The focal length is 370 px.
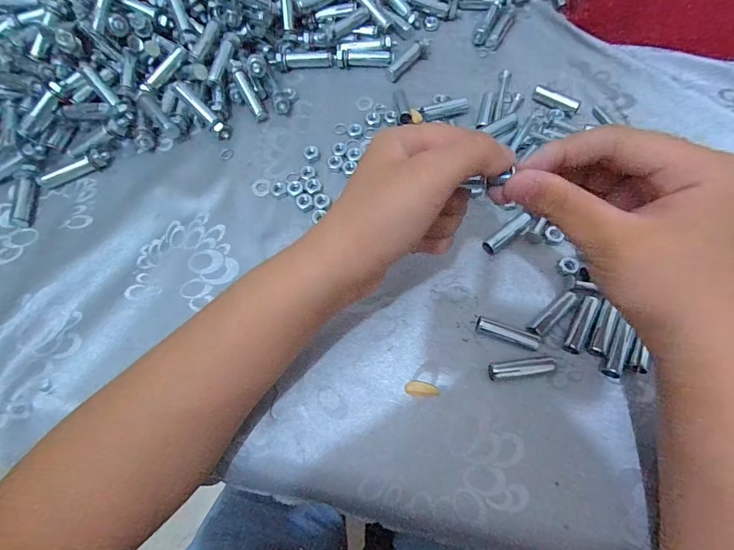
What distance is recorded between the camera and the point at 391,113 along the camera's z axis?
12.45 inches

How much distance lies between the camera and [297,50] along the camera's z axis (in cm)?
34.8

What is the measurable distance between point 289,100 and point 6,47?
0.769 ft

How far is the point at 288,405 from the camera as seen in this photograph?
231mm

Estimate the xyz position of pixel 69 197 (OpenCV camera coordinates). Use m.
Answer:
(-0.238, -0.062, 0.293)

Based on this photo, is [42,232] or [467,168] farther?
[42,232]

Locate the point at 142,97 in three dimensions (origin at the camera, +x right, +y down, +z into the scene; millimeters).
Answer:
(-185, -146, 302)

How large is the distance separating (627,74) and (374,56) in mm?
225

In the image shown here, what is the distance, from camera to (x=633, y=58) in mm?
330

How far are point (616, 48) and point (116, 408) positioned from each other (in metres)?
0.469

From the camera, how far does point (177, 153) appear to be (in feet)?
1.020

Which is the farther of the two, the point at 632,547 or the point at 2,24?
the point at 2,24

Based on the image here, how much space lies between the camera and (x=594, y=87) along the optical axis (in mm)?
326

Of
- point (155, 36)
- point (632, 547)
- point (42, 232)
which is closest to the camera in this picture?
point (632, 547)

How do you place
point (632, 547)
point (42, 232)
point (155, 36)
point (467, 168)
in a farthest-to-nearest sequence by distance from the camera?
point (155, 36) > point (42, 232) > point (632, 547) > point (467, 168)

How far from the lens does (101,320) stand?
10.02 inches

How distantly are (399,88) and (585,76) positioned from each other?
16.8cm

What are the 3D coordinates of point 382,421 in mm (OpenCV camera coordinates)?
(10, 90, 225)

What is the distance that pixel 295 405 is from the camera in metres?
0.231

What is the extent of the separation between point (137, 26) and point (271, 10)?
0.373 feet

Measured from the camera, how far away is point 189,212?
0.935ft

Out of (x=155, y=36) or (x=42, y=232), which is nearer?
(x=42, y=232)

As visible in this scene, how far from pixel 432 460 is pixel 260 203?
21.8 cm
